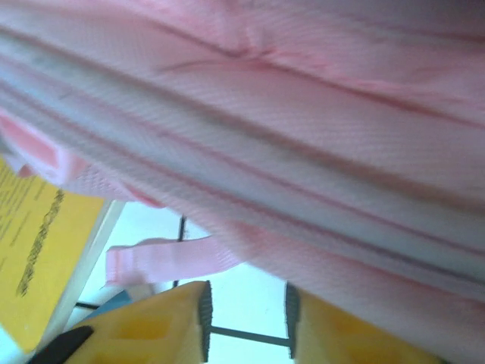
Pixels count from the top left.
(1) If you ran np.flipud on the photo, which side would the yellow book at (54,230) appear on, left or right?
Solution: left
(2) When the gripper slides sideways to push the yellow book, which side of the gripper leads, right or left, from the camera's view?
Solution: left
